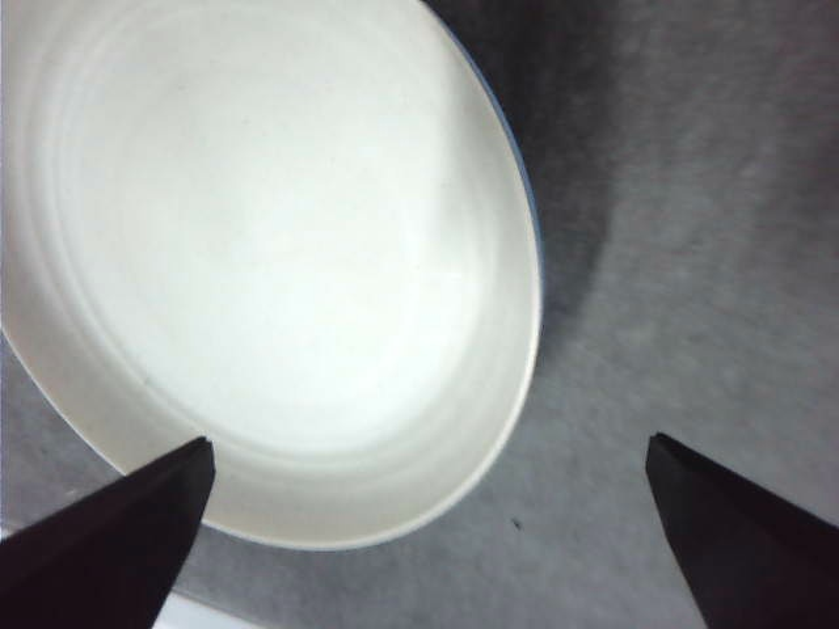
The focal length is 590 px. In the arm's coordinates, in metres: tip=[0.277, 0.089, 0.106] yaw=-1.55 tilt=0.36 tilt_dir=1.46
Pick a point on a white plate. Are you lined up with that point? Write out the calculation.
White plate: at (264, 262)
Going straight down, the gripper lands at: (504, 351)
Error right in the picture ≈ -0.094 m
Error up in the picture ≈ 0.015 m
Picture right, in the arm's axes = (cos(yaw), sin(yaw)) = (cos(-1.55), sin(-1.55)) = (0.021, -1.000)
Picture up, in the arm's axes = (-sin(yaw), cos(yaw)) = (1.000, 0.021)
Move = error right × picture right + error up × picture up = -0.094 × (0.021, -1.000) + 0.015 × (1.000, 0.021) = (0.013, 0.094) m
New position = tip + move = (0.277, 0.089) + (0.013, 0.094) = (0.290, 0.183) m
Distance to move = √(0.013² + 0.094²) = 0.095 m
Lined up (within 0.02 m)? 0.095 ≥ 0.02, so no
